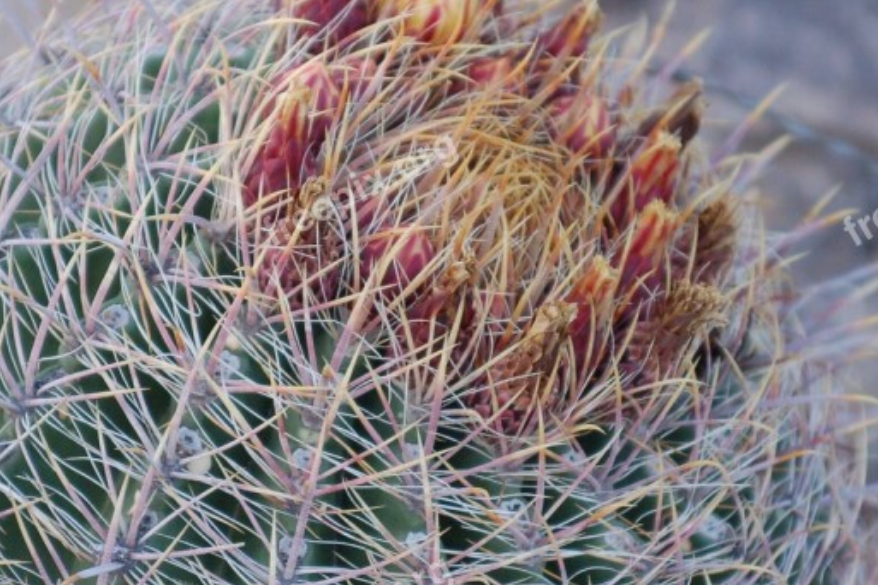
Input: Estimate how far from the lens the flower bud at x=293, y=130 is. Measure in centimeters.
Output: That's 60.4 cm.
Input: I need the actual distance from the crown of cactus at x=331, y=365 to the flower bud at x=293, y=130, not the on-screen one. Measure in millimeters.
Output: Looks like 68 mm.
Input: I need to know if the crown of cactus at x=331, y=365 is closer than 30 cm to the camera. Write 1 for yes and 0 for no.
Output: 0
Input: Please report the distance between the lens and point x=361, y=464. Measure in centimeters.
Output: Close to 57.9 cm.
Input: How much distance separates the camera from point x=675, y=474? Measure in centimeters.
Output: That's 61.4 cm.
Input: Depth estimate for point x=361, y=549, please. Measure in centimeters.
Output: Somewhere near 58.7 cm.
